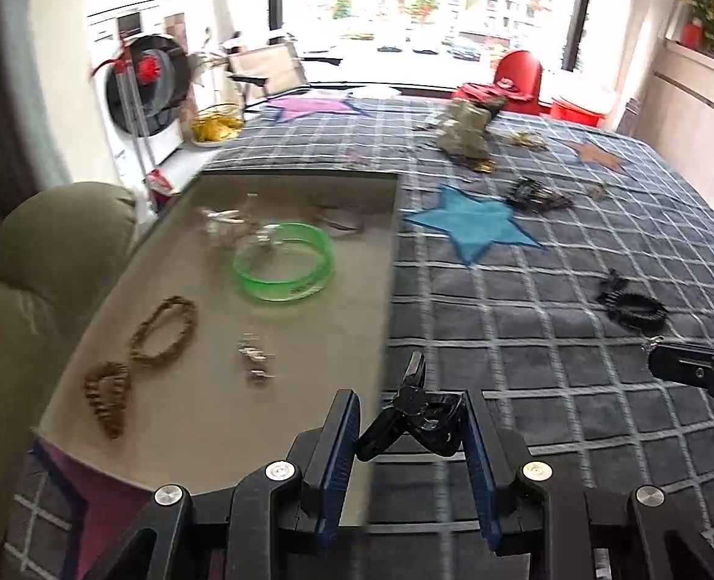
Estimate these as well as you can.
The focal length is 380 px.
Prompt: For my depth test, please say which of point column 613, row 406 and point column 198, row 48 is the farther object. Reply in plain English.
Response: Point column 198, row 48, it's more distant.

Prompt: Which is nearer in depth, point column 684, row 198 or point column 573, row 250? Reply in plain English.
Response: Point column 573, row 250.

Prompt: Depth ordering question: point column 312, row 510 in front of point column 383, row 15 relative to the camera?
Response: Yes

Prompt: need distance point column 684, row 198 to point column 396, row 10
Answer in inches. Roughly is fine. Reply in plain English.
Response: I'd say 78 inches.

